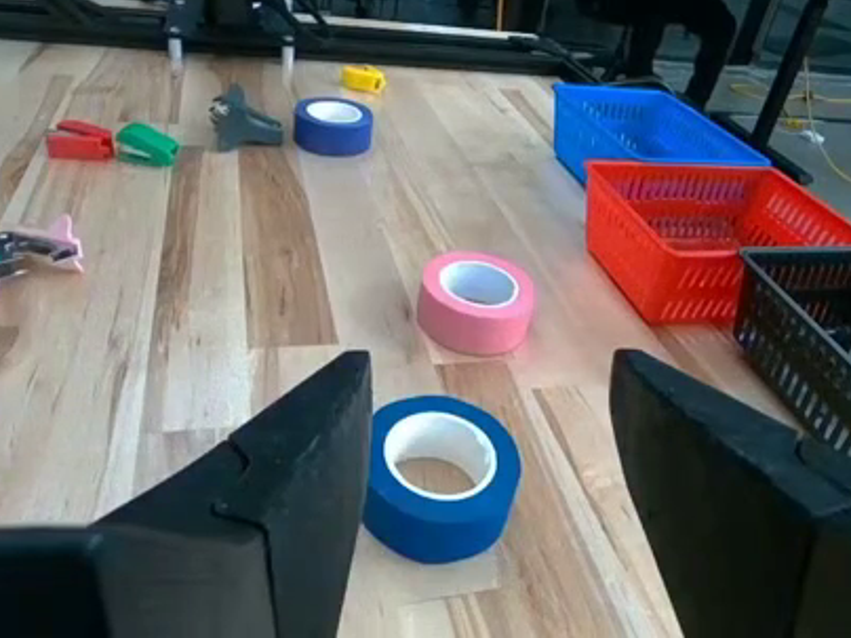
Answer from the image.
1. Is the blue tape roll at (434, 525) positioned less than 6 centimetres from the arm's fingertips? (Y/N)
N.
2. How much more forward travel do the fingers need to be level with the pink tape roll at (477, 291)? Round it. Spell it out.
Twenty-four centimetres.
